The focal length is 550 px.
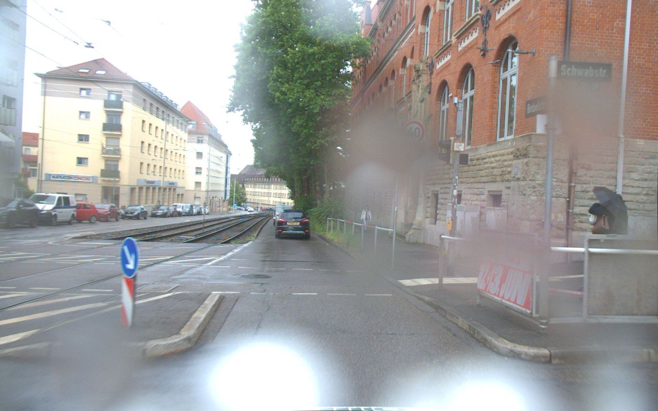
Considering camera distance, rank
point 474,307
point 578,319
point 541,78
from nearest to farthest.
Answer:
point 578,319 → point 474,307 → point 541,78

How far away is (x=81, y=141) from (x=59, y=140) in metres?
2.57

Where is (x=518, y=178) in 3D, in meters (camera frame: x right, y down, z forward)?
(4.80, -0.59, 14.46)

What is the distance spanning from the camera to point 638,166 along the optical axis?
14101mm

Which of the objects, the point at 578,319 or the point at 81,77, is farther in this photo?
the point at 81,77

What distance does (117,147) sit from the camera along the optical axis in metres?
69.8

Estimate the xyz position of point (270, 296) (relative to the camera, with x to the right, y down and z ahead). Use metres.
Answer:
(-1.07, 1.52, 9.32)

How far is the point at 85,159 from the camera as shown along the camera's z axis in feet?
228

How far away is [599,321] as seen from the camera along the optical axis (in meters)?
6.99

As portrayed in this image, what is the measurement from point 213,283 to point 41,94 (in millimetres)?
67963

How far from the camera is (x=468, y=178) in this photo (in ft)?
61.1

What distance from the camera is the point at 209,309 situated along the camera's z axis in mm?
7173

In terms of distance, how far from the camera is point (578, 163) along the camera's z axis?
13.8 metres

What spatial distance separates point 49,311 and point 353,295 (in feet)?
15.5

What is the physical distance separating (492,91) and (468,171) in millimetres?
2783

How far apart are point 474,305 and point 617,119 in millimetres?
8564

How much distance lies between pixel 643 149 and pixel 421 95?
501 inches

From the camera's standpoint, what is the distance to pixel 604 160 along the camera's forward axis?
14.0 metres

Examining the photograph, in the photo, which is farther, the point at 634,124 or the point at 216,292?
the point at 634,124

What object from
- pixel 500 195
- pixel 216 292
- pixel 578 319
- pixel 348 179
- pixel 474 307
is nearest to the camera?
pixel 578 319

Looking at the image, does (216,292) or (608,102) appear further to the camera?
(608,102)

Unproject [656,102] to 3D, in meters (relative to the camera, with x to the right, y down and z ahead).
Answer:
(8.27, -2.45, 14.20)

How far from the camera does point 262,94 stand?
41.8 metres
